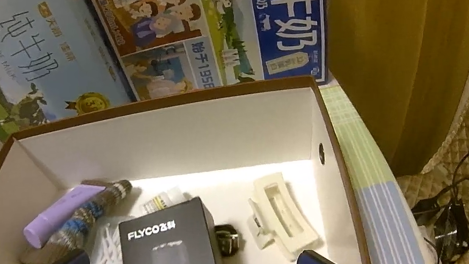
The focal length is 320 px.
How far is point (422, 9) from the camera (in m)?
0.420
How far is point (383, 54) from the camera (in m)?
0.499
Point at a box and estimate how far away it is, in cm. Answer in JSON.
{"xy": [219, 7], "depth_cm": 33.7}
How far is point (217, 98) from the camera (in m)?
0.285
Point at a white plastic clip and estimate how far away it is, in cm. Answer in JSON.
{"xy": [277, 220], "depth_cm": 28.5}
